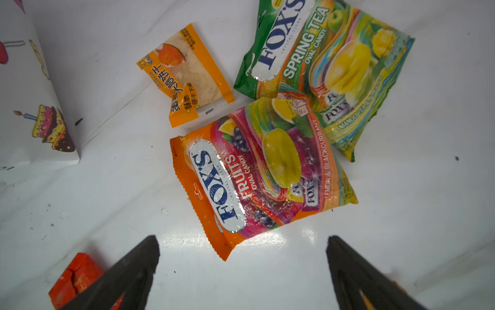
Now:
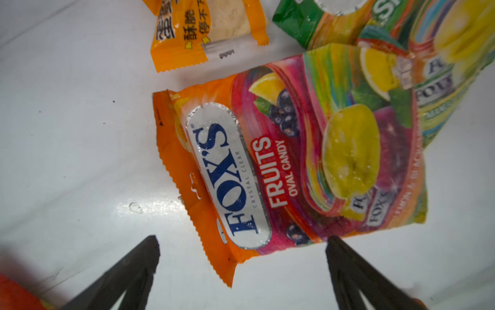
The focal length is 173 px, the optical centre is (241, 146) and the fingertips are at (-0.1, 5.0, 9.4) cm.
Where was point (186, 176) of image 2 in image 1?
[191, 185]
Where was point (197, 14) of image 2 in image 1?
[190, 96]
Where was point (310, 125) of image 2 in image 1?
[253, 144]
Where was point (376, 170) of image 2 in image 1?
[299, 166]
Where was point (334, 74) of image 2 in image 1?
[260, 115]
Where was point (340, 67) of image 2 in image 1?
[262, 110]
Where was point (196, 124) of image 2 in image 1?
[193, 152]
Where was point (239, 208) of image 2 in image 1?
[223, 201]
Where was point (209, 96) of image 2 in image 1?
[199, 136]
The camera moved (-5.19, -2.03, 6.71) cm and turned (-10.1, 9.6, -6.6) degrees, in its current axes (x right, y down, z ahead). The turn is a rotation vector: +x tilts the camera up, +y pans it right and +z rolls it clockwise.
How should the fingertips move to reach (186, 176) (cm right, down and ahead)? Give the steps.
Match in image 1: (191, 185)
Lens distortion: small
Corrected for the turn = (191, 185) rotated by (10.1, -9.6, 6.6) degrees = (156, 147)
Shift in x = 156 − 186 = -30 px
Pixels from centre = 156 − 241 = -85 px
Depth = (focal length × move right − pixels from centre × move ahead) / shift = (173 × (-5.19) − (-85) × 6.71) / (-30) = (-897.87 − (-570.35)) / (-30) = -327.52 / (-30) = 10.9 cm
Right of the camera = (x − centre x) × depth / focal length = (186 − 241) × 10.9 / 173 = -3.5 cm
Down from the camera = (y − centre y) × depth / focal length = (176 − 146) × 10.9 / 173 = 1.9 cm
Offset = (right, down, depth) − fingertips = (-3.5, 1.9, 10.9) − (-0.1, 5.0, 9.4) = (-3.4, -3.1, 1.5) cm
Would closing now pinch that exact spot? no
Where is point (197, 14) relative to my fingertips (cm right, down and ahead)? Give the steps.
Match in image 1: (190, 96)
Lens distortion: small
Corrected for the turn = (190, 96) rotated by (10.1, -9.6, 6.6) degrees = (160, 48)
Shift in x = 160 − 197 = -37 px
Pixels from centre = 160 − 241 = -81 px
Depth = (focal length × move right − pixels from centre × move ahead) / shift = (173 × (-5.19) − (-81) × 6.71) / (-37) = (-897.87 − (-543.51)) / (-37) = -354.36 / (-37) = 9.6 cm
Right of the camera ≈ -2.4 cm
Down from the camera ≈ -6.8 cm
Offset = (right, down, depth) − fingertips = (-2.4, -6.8, 9.6) − (-0.1, 5.0, 9.4) = (-2.3, -11.8, 0.2) cm
Would closing now pinch that exact spot? no
